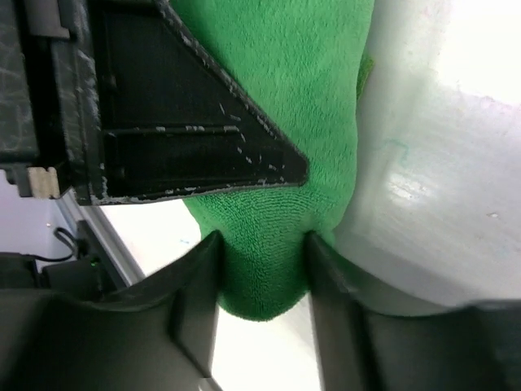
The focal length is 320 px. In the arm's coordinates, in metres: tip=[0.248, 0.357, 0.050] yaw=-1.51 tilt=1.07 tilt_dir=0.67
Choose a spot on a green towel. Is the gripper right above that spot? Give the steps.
Green towel: at (291, 52)
Where the gripper would land: (264, 239)
Error right in the picture ≈ 0.023 m
Error up in the picture ≈ 0.077 m
Picture right, in the arm's axes = (cos(yaw), sin(yaw)) = (cos(-1.51), sin(-1.51)) = (0.061, -0.998)
Picture up, in the arm's axes = (-sin(yaw), cos(yaw)) = (0.998, 0.061)
Move = error right × picture right + error up × picture up = 0.023 × (0.061, -0.998) + 0.077 × (0.998, 0.061) = (0.078, -0.018) m
Goal = tip + move = (0.248, 0.357) + (0.078, -0.018) = (0.326, 0.339) m
Length of the move = √(0.078² + (-0.018)²) = 0.080 m
Lined up (within 0.02 m)? 0.080 ≥ 0.02, so no
